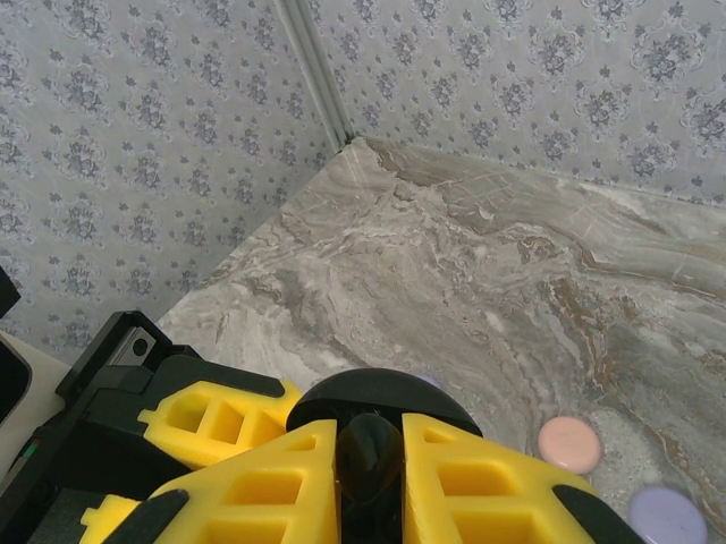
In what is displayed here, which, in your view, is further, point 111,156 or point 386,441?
point 111,156

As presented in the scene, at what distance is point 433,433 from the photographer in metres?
0.08

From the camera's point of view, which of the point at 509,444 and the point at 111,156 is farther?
the point at 111,156

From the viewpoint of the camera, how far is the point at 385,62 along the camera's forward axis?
0.71m

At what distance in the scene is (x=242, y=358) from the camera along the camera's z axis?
577mm

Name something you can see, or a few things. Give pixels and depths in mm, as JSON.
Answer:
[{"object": "black earbud", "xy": [366, 459], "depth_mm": 79}]

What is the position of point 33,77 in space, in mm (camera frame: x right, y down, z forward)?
(-396, -234, 525)

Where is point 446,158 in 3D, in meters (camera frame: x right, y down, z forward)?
(0.136, -0.190, 0.733)

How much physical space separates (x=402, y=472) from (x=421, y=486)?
0.02 meters

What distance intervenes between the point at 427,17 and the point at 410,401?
0.64 meters

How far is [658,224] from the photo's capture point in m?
0.52

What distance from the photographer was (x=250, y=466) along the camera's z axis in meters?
0.07

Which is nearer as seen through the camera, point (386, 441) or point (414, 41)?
point (386, 441)

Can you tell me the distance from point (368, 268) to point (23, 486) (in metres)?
0.52

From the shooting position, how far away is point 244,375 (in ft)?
0.43

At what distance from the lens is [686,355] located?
16.38 inches

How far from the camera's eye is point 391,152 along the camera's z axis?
2.596ft

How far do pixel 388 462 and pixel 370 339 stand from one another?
46.0 centimetres
